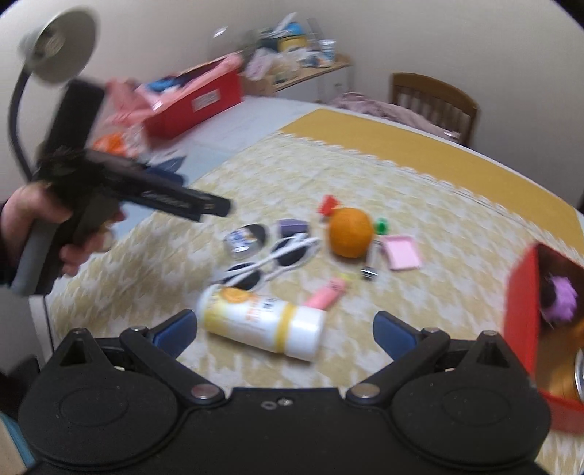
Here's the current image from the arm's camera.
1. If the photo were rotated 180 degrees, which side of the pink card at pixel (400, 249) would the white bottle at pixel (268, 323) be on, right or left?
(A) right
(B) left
A
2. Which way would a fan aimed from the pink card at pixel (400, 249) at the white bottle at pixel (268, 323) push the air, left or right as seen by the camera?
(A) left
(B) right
A
